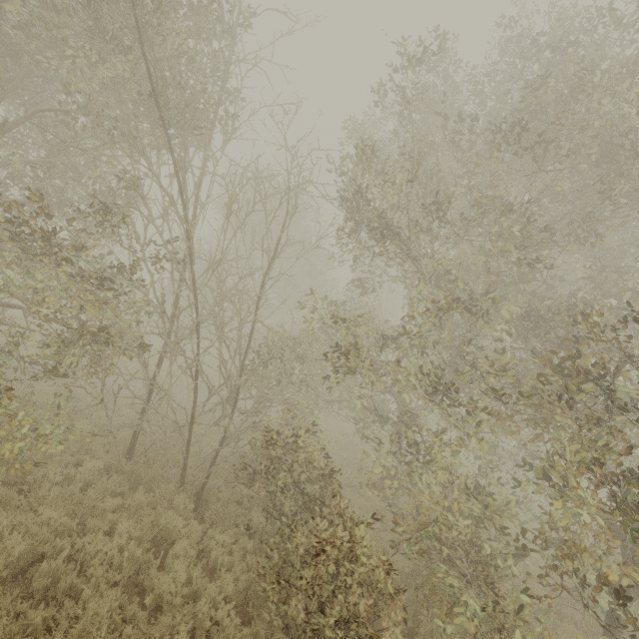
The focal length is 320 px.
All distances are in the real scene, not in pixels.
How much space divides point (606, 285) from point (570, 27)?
721 cm

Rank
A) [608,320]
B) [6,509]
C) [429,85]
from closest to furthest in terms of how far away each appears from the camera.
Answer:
[6,509]
[608,320]
[429,85]

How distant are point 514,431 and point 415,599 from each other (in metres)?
4.25

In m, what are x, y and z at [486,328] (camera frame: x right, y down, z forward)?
(3.93, 0.22, 7.50)

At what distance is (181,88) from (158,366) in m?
6.45

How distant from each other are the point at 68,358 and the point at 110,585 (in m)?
3.74

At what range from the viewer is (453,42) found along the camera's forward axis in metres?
9.12

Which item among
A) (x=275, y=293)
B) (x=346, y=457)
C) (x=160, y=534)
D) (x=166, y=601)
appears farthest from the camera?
(x=275, y=293)

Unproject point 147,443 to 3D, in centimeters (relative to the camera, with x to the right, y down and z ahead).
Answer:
(-481, 347, 893)

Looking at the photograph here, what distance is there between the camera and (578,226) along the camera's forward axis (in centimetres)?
756

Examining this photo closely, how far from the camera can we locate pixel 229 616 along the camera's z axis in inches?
214

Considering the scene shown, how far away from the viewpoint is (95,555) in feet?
17.9

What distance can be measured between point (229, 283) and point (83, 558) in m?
17.3

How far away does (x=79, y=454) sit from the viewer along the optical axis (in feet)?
25.6

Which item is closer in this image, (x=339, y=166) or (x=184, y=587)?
(x=184, y=587)

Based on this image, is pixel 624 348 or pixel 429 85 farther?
pixel 429 85

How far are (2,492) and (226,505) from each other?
13.2 ft

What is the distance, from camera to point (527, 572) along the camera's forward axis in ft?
18.6

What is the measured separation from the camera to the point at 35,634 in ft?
13.8

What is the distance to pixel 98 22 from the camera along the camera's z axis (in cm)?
548

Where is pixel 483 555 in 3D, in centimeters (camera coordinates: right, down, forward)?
(319, 459, 621)

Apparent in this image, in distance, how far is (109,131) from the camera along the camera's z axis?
6957 mm
